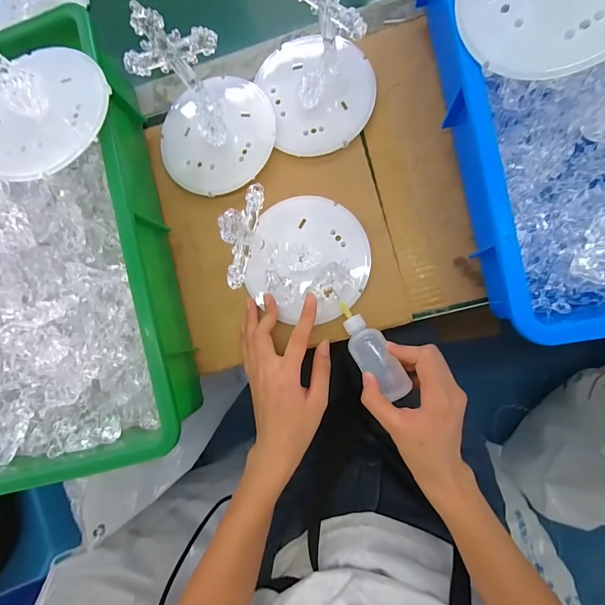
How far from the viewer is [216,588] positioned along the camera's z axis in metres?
0.325

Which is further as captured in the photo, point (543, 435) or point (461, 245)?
point (543, 435)

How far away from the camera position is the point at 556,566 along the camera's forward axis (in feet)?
2.850

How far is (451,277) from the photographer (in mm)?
343

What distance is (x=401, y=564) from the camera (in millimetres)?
354

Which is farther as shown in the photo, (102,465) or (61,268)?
(61,268)

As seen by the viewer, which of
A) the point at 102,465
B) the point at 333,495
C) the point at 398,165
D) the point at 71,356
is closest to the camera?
the point at 102,465

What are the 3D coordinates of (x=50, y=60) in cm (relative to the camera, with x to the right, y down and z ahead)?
(-22.8, -22.0, 31.0)

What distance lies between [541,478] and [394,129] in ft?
3.165

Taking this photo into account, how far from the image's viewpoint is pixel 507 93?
11.42 inches

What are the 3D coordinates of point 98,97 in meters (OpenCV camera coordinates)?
(-0.176, -0.178, 0.296)

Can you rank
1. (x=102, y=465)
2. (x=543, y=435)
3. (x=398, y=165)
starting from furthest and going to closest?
(x=543, y=435), (x=398, y=165), (x=102, y=465)

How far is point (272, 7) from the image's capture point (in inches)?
22.11

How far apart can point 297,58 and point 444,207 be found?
226 mm

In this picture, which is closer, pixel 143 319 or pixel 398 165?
pixel 143 319

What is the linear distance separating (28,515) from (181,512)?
0.938 feet

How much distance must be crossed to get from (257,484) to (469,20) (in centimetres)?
41.4

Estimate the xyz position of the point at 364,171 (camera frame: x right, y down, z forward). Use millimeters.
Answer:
(65, -137, 359)

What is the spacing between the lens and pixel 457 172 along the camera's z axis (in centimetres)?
34.3

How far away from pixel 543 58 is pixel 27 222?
434 mm

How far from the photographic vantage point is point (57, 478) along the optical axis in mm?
299

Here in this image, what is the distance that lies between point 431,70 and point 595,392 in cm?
66.4

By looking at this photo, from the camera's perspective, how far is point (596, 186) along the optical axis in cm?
27.5
